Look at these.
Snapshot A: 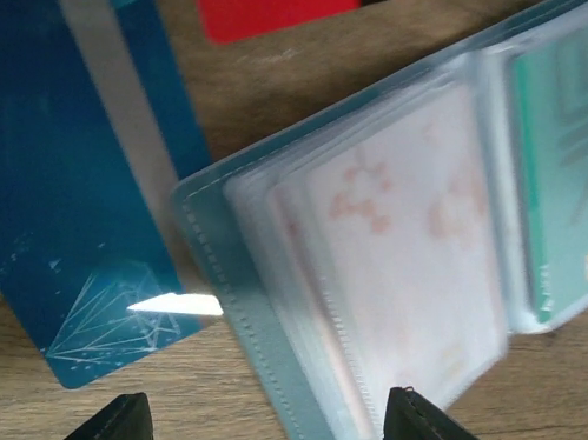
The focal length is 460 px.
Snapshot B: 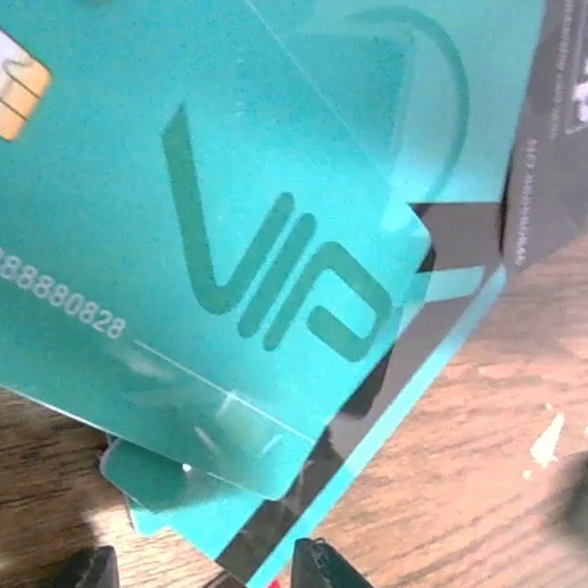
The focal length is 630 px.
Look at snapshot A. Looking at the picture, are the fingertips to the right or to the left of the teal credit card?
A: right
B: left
B
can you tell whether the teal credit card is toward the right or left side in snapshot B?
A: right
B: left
B
